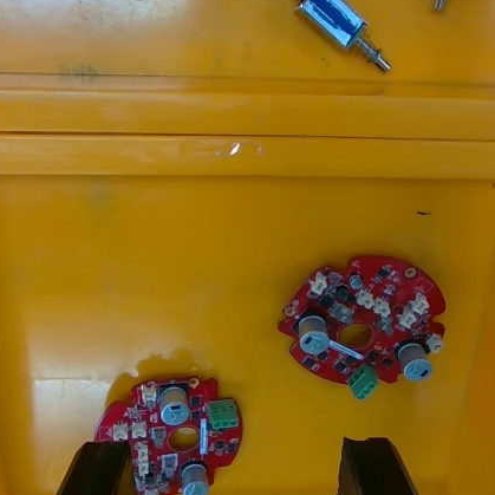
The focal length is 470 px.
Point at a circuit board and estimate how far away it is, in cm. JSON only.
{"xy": [392, 303], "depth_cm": 25.9}
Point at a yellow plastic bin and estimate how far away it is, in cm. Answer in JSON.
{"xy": [138, 150], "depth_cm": 17.3}
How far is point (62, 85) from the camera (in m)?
0.218
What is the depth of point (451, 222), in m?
0.258
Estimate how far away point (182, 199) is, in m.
0.246
